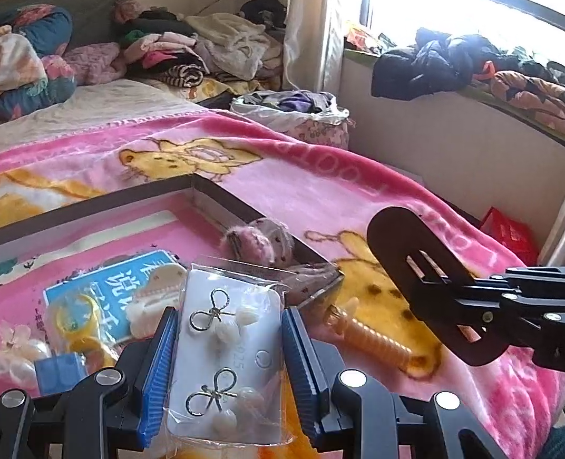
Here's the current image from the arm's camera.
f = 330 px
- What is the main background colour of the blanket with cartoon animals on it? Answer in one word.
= Pink
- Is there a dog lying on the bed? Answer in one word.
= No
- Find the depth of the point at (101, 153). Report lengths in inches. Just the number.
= 19
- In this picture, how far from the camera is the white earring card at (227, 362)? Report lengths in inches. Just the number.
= 4
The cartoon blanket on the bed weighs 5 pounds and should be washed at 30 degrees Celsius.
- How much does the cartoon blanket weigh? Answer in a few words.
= 5 pounds
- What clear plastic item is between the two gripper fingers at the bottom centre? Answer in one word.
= Packet
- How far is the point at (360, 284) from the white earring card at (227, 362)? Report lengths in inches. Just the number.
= 9
